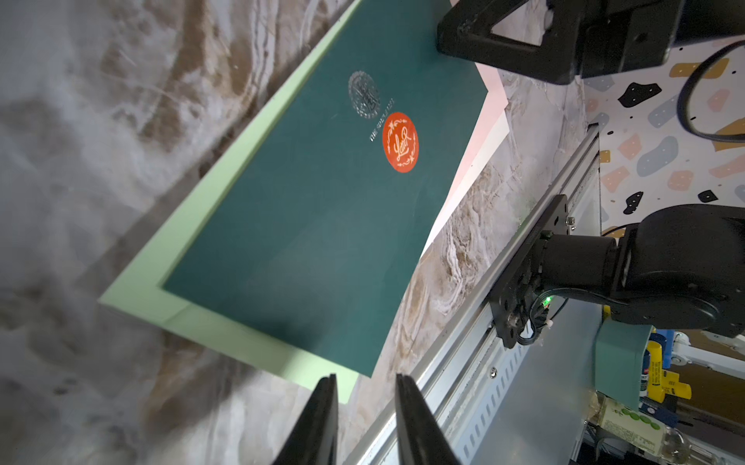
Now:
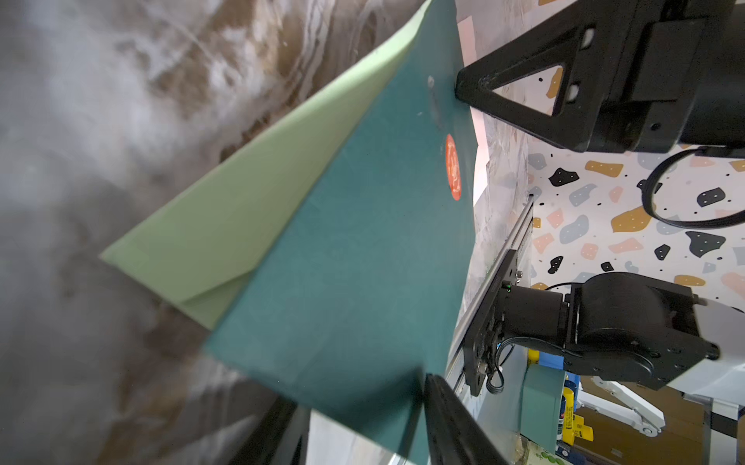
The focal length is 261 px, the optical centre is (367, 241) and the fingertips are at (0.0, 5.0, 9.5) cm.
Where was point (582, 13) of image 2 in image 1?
out of view
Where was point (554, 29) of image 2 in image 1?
out of view
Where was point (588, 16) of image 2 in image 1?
out of view
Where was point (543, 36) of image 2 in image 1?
out of view
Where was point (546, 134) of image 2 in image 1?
[528, 72]
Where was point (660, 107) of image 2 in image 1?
[643, 13]
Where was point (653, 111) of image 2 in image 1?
[635, 21]
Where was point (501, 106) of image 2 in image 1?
[482, 51]
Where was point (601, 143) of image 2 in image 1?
[600, 66]
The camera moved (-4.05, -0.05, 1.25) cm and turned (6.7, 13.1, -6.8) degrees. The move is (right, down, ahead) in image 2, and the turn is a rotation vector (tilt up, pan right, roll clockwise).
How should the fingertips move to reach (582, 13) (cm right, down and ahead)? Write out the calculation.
Same point in image 1: out of view, so can't triangulate
Depth ≈ 12.0 cm
Right of the camera ≈ 9.8 cm
Down from the camera ≈ -9.8 cm
From the fingertips = (right, down, depth) - fingertips = (9.8, -9.8, 12.0) - (0.0, 5.0, 9.5) = (9.8, -14.8, 2.5) cm
If I closed now, would that point be between the fingertips? no
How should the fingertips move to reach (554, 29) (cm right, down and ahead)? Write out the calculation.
Same point in image 1: out of view, so can't triangulate
Depth ≈ 12.9 cm
Right of the camera ≈ 9.2 cm
Down from the camera ≈ -9.8 cm
From the fingertips = (right, down, depth) - fingertips = (9.2, -9.8, 12.9) - (0.0, 5.0, 9.5) = (9.2, -14.8, 3.4) cm
If I closed now, would that point be between the fingertips? no
